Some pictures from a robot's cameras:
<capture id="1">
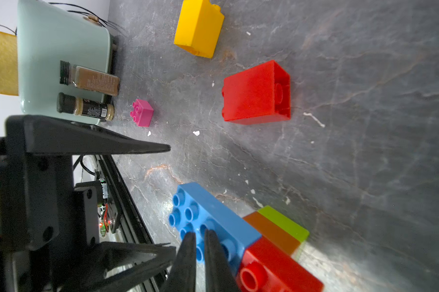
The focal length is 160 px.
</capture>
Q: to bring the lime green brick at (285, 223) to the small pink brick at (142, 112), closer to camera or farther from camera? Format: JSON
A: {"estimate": "farther"}
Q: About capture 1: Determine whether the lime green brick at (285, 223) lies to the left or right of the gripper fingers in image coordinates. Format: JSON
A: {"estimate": "right"}
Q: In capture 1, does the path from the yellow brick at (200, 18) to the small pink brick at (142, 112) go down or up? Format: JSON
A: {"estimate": "down"}
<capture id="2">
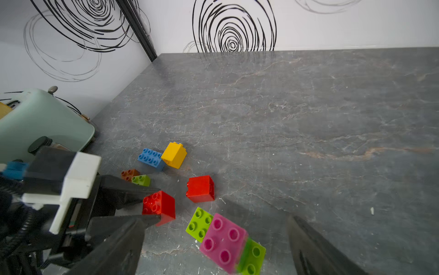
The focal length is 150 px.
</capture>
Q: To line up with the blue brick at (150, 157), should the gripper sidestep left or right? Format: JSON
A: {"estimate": "left"}
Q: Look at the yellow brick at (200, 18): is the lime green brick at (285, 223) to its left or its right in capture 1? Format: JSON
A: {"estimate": "right"}
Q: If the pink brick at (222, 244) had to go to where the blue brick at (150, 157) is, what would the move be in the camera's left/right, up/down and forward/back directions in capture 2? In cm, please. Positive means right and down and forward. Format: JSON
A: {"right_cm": -14.9, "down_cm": -4.2, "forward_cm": 20.6}
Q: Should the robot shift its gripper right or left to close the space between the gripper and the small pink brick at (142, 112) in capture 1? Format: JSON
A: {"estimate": "left"}
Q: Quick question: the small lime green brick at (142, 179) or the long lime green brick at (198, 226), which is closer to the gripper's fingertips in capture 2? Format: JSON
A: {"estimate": "long lime green brick"}
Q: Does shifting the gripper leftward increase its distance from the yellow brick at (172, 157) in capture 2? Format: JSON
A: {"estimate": false}
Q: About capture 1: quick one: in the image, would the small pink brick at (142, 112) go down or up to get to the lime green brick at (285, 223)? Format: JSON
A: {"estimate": "down"}
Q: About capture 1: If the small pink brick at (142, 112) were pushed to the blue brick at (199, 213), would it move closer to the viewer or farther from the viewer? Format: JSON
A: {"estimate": "closer"}
